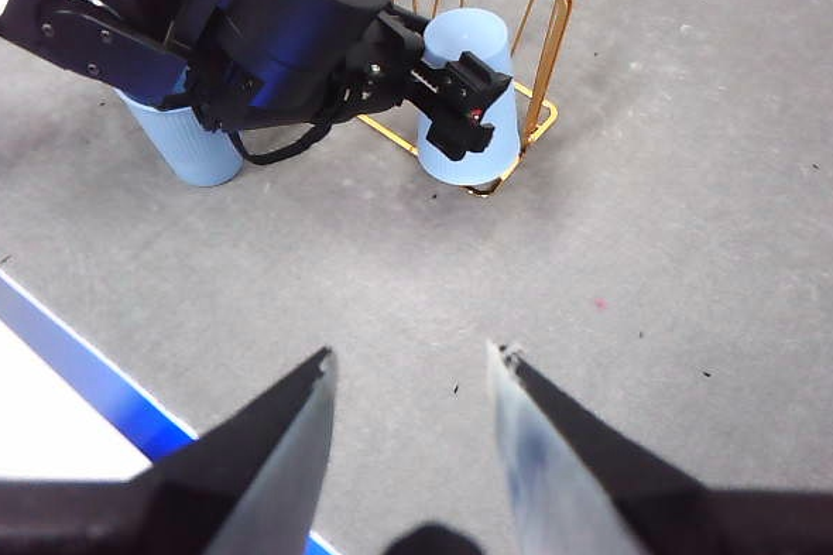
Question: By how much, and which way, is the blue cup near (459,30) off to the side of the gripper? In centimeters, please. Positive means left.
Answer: -2.3

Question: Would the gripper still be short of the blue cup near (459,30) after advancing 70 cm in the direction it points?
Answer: Nope

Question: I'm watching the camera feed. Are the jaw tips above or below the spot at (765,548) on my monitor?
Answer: Above

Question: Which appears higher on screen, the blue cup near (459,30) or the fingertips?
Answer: The blue cup near (459,30)

